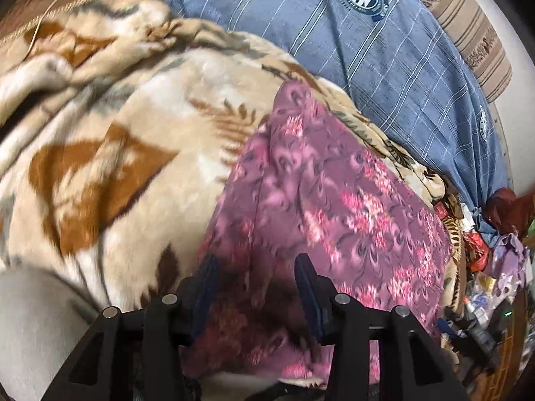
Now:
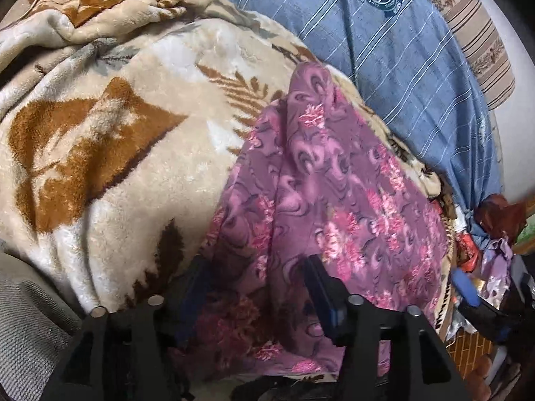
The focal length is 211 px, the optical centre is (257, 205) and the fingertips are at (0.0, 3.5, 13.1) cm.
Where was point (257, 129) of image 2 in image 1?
[243, 158]
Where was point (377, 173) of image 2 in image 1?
[359, 176]
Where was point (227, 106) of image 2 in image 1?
[216, 137]
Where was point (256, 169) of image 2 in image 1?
[241, 196]
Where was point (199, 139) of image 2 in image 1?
[190, 172]
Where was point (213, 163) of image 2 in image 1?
[203, 194]
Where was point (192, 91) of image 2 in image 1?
[183, 127]
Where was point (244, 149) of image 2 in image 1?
[231, 178]
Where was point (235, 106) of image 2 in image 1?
[223, 137]
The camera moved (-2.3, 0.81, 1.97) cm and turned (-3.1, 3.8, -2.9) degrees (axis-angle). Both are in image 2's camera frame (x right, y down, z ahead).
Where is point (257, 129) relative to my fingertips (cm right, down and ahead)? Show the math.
Match in image 1: (243, 158)
Lens distortion: small
Without the rotation = (243, 158) rotated by (3.1, -3.8, 2.9) degrees = (231, 144)
Disparity in x = 231 - 257 = -26 px
Pixels from centre = 231 - 257 = -26 px
Depth = (focal length * move right - pixels from centre * move ahead) / disparity = (211 * (-2.3) - (-26) * 1.97) / (-26) = (-485.3 - (-51.22)) / (-26) = -434.08 / (-26) = 16.7 cm
Right of the camera: about 0.0 cm
Down from the camera: about -6.4 cm
Offset = (right, down, depth) - fingertips = (0.0, -6.4, 16.7) - (0.0, 3.5, 13.1) = (0.0, -9.9, 3.6) cm
If I closed now, would that point be between the fingertips? no
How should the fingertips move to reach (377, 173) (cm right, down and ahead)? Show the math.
Match in image 1: (359, 176)
Lens distortion: too large to triangulate
Depth: about 17.9 cm
Right of the camera: about 11.7 cm
Down from the camera: about -3.2 cm
Offset = (right, down, depth) - fingertips = (11.7, -3.2, 17.9) - (0.0, 3.5, 13.1) = (11.7, -6.7, 4.8) cm
If I closed now, would that point be between the fingertips? no
